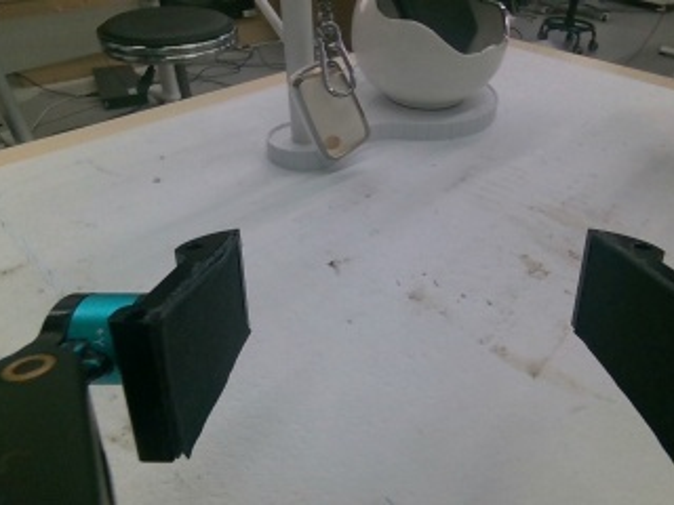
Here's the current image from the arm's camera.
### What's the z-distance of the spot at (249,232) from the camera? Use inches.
11.3 in

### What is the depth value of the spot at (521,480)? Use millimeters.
167 mm

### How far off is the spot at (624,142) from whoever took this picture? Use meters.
0.388 m

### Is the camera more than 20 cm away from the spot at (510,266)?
yes

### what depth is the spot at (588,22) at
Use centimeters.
310.6 cm

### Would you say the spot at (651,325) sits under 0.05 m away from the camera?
no

